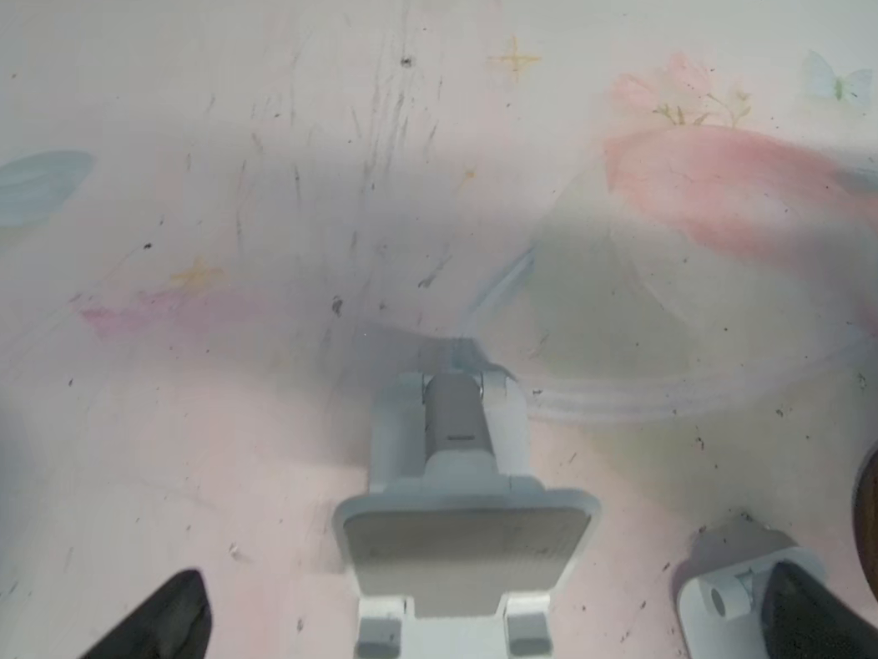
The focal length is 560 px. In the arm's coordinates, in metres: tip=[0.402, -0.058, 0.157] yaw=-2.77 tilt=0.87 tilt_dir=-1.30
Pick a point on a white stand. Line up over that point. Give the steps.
White stand: pixel (464, 544)
Where the gripper would land: (450, 566)
Error right in the picture ~ 0.003 m
Error up in the picture ~ 0.005 m
Picture right, in the arm's axes = (cos(yaw), sin(yaw)) = (cos(-2.77), sin(-2.77)) = (-0.932, -0.363)
Picture up, in the arm's axes = (-sin(yaw), cos(yaw)) = (0.363, -0.932)
Move = error right * picture right + error up * picture up = 0.003 * (-0.932, -0.363) + 0.005 * (0.363, -0.932) = (-0.001, -0.006) m
Goal = tip + move = (0.402, -0.058) + (-0.001, -0.006) = (0.401, -0.064) m
Length of the move = sqrt((-0.001)**2 + (-0.006)**2) = 0.006 m
Lined up before the move (within 0.02 m)? 0.006 < 0.02, so yes
